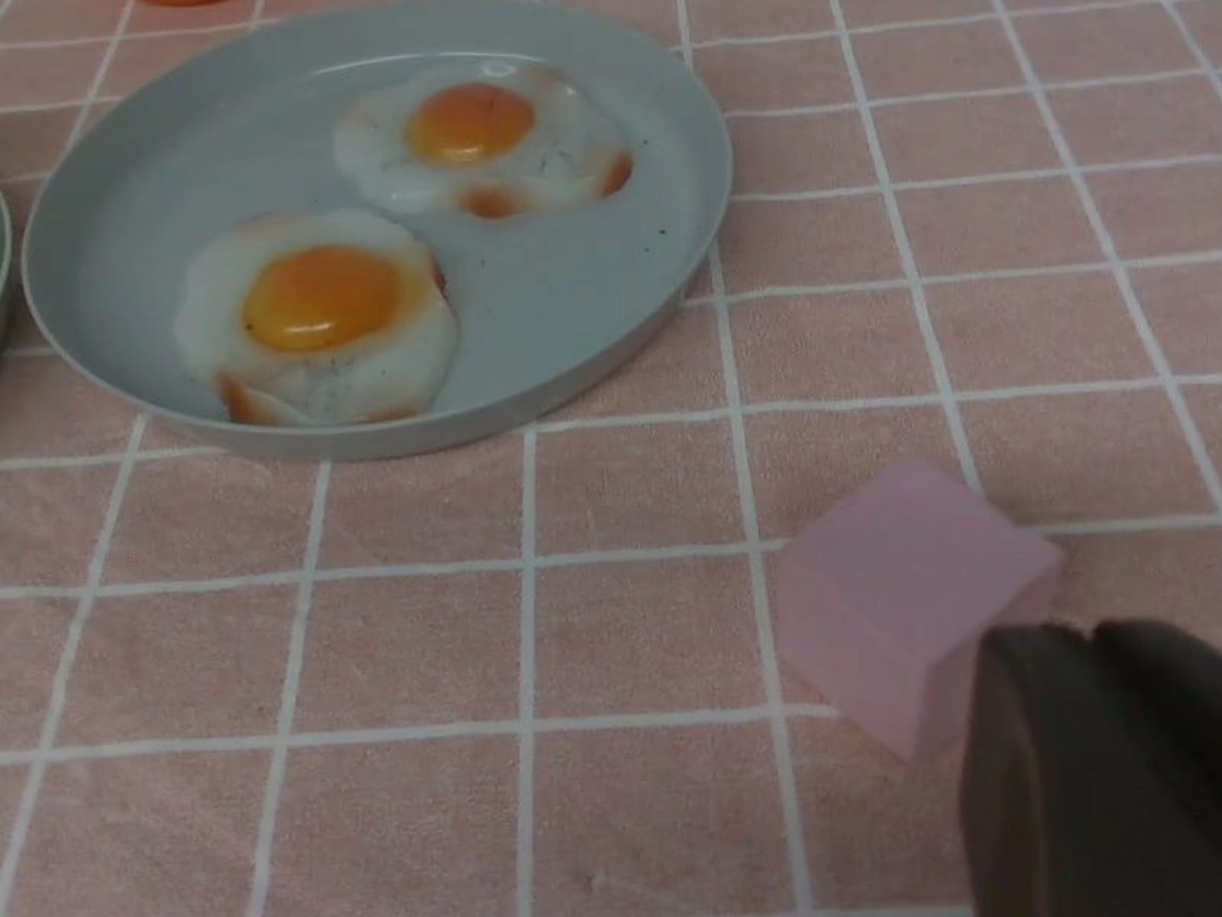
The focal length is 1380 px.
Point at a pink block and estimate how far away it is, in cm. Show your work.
Location: (903, 583)
Edge pixels: (827, 696), (980, 497)
Size in the image = sqrt((980 - 827)**2 + (696 - 497)**2) = 251 px
Actual size ~ 4.6 cm
Depth = focal length * actual size / size in the image = 1380 * 4.6 / 251 = 25.3 cm
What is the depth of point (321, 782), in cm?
26.1
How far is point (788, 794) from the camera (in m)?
0.249
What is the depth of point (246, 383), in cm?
33.0
